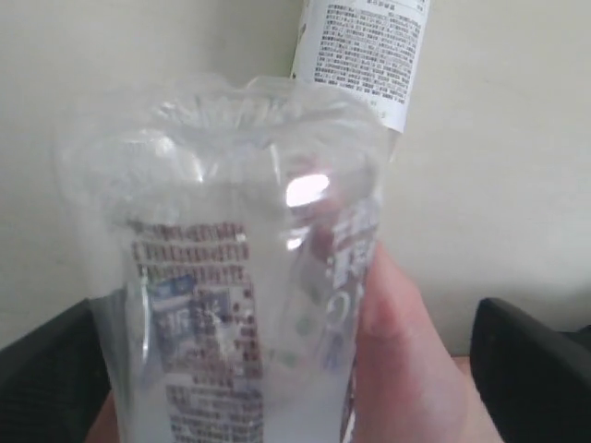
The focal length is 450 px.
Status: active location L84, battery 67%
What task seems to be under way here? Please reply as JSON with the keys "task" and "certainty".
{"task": "handling or passing a clear plastic-wrapped item near the gripper", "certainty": "moderate"}

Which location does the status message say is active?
The active location is L84.

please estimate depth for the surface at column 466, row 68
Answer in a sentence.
Its depth is about 0.285m.

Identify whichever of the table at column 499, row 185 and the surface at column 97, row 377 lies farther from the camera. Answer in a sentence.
The table at column 499, row 185 sits farther back.

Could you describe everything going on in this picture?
A blurry, clear plastic-wrapped item with dark printing on it is close to the camera, with pinkish shapes that look like a hand behind it. Another object with a white label covered in small dark print lies on a pale surface at the top. Dark rounded shapes, probably the gripper's fingers, show at the left and right edges.

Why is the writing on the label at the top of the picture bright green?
It isn't green; the print is dark.

